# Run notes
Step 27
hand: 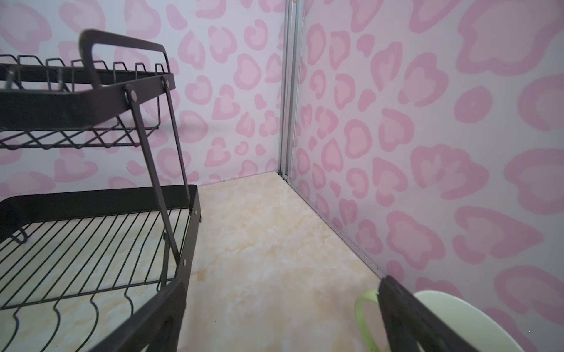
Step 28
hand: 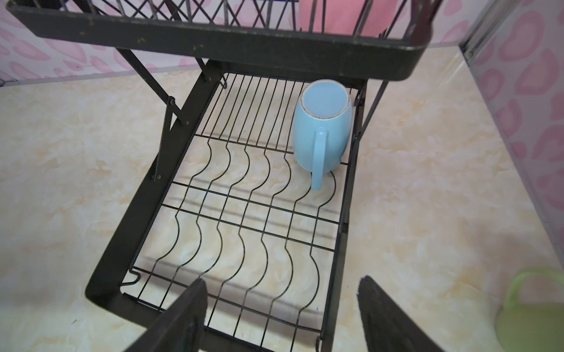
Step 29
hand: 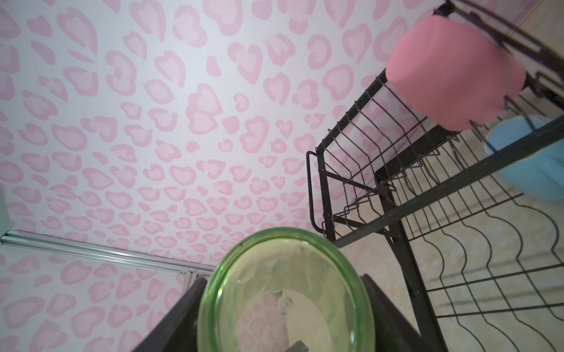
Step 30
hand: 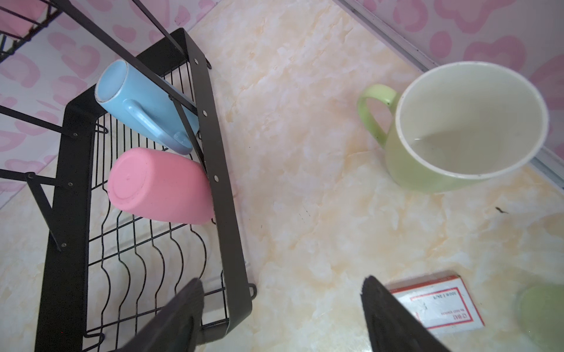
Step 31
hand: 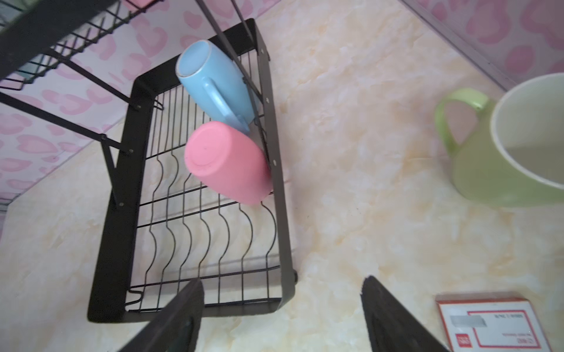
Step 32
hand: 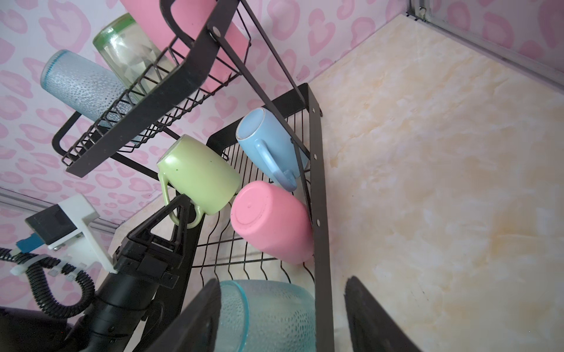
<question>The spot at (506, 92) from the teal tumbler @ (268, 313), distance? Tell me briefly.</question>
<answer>It's about 14.0 inches.</answer>
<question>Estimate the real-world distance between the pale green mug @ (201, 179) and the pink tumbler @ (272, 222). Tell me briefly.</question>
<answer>Best guess: 5.5 inches.</answer>
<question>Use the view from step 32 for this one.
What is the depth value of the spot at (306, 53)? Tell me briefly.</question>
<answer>Looks like 18.6 inches.</answer>
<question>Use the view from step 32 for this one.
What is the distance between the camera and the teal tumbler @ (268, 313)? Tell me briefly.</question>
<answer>The camera is 6.3 inches from the teal tumbler @ (268, 313).</answer>
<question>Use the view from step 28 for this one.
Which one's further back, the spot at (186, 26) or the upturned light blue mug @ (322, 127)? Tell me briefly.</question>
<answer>the upturned light blue mug @ (322, 127)</answer>
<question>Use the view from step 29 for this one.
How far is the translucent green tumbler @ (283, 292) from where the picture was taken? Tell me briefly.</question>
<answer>3.3 inches, roughly.</answer>
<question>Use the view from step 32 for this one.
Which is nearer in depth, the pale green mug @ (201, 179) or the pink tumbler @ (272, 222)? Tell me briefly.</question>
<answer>I'd say the pink tumbler.</answer>
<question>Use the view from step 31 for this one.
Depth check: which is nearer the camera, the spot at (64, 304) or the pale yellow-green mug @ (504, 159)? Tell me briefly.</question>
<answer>The nearer one is the pale yellow-green mug @ (504, 159).</answer>
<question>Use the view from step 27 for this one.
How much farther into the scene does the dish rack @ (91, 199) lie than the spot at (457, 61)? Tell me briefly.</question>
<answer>by 4.1 inches</answer>
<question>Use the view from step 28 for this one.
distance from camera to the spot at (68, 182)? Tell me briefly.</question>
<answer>Roughly 15.0 inches from the viewpoint.</answer>
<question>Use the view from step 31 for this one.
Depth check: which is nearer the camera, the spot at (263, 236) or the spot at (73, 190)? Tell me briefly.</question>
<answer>The spot at (263, 236) sits closer.</answer>
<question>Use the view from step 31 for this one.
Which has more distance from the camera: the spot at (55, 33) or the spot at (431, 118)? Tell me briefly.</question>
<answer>It's the spot at (431, 118).</answer>
